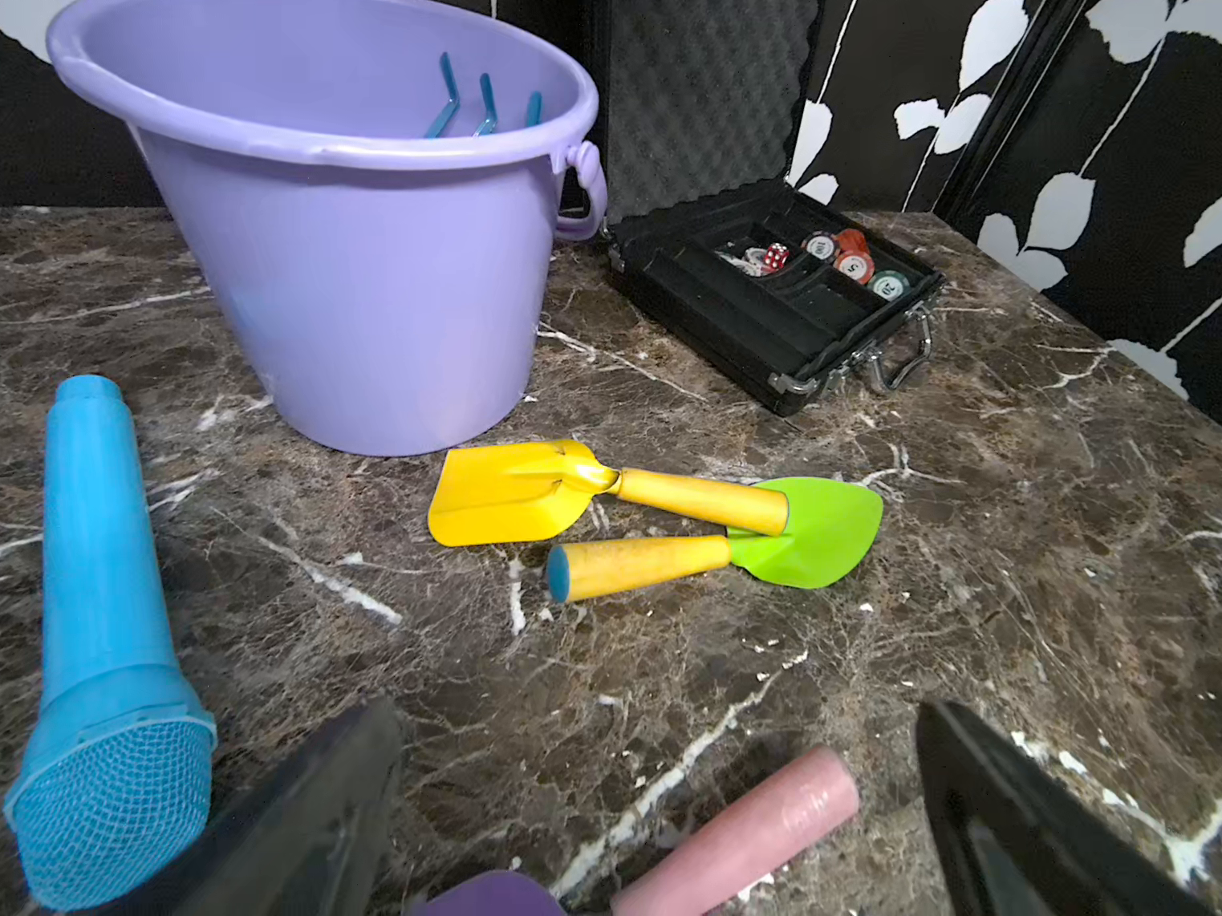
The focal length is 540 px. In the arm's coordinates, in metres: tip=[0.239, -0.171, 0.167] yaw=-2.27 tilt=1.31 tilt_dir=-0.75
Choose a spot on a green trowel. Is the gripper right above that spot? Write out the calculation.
Green trowel: pixel (813, 533)
Going straight down, the gripper lands at: (570, 898)
Offset right in the picture ≈ 0.126 m
Offset up in the picture ≈ 0.161 m
Picture right, in the arm's axes = (cos(yaw), sin(yaw)) = (cos(-2.27), sin(-2.27)) = (-0.644, -0.765)
Picture up, in the arm's axes = (-sin(yaw), cos(yaw)) = (0.765, -0.644)
Move = offset right × picture right + offset up × picture up = 0.126 × (-0.644, -0.765) + 0.161 × (0.765, -0.644) = (0.042, -0.200) m
Goal = tip + move = (0.239, -0.171) + (0.042, -0.200) = (0.281, -0.371) m
Length of the move = √(0.042² + (-0.200)²) = 0.204 m
Lined up (within 0.02 m)? 0.204 ≥ 0.02, so no
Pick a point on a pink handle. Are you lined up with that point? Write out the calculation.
Pink handle: pixel (737, 828)
Going straight down, the gripper lands at: (570, 898)
Offset right in the picture ≈ 0.058 m
Offset up in the picture ≈ 0.016 m
Picture right, in the arm's axes = (cos(yaw), sin(yaw)) = (cos(-2.27), sin(-2.27)) = (-0.644, -0.765)
Picture up, in the arm's axes = (-sin(yaw), cos(yaw)) = (0.765, -0.644)
Move = offset right × picture right + offset up × picture up = 0.058 × (-0.644, -0.765) + 0.016 × (0.765, -0.644) = (-0.025, -0.055) m
Goal = tip + move = (0.239, -0.171) + (-0.025, -0.055) = (0.214, -0.226) m
Length of the move = √((-0.025)² + (-0.055)²) = 0.060 m
Lined up (within 0.02 m)? 0.060 ≥ 0.02, so no
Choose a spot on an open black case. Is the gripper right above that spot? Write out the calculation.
Open black case: pixel (772, 311)
Going straight down, the gripper lands at: (570, 898)
Offset right in the picture ≈ 0.132 m
Offset up in the picture ≈ 0.375 m
Picture right, in the arm's axes = (cos(yaw), sin(yaw)) = (cos(-2.27), sin(-2.27)) = (-0.644, -0.765)
Picture up, in the arm's axes = (-sin(yaw), cos(yaw)) = (0.765, -0.644)
Move = offset right × picture right + offset up × picture up = 0.132 × (-0.644, -0.765) + 0.375 × (0.765, -0.644) = (0.202, -0.342) m
Goal = tip + move = (0.239, -0.171) + (0.202, -0.342) = (0.441, -0.513) m
Length of the move = √(0.202² + (-0.342)²) = 0.397 m
Lined up (within 0.02 m)? 0.397 ≥ 0.02, so no
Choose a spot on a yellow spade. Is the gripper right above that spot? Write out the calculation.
Yellow spade: pixel (513, 496)
Going straight down, the gripper lands at: (570, 898)
Offset right in the picture ≈ -0.050 m
Offset up in the picture ≈ 0.150 m
Picture right, in the arm's axes = (cos(yaw), sin(yaw)) = (cos(-2.27), sin(-2.27)) = (-0.644, -0.765)
Picture up, in the arm's axes = (-sin(yaw), cos(yaw)) = (0.765, -0.644)
Move = offset right × picture right + offset up × picture up = -0.050 × (-0.644, -0.765) + 0.150 × (0.765, -0.644) = (0.147, -0.058) m
Goal = tip + move = (0.239, -0.171) + (0.147, -0.058) = (0.386, -0.229) m
Length of the move = √(0.147² + (-0.058)²) = 0.158 m
Lined up (within 0.02 m)? 0.158 ≥ 0.02, so no
